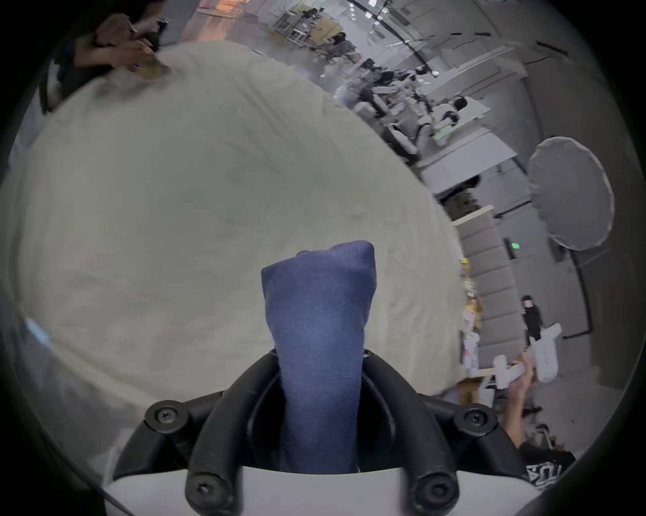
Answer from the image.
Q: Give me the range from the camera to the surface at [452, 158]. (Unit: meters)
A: The surface at [452, 158] sits about 2.628 m away.
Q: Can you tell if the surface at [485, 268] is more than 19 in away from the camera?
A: Yep
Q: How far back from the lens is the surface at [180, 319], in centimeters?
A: Estimated at 15.8 cm.
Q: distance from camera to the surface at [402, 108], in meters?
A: I'd estimate 3.089 m.
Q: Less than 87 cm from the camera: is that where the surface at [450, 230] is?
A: Nope
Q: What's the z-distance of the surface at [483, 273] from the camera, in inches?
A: The camera is 40.8 in from the surface at [483, 273].
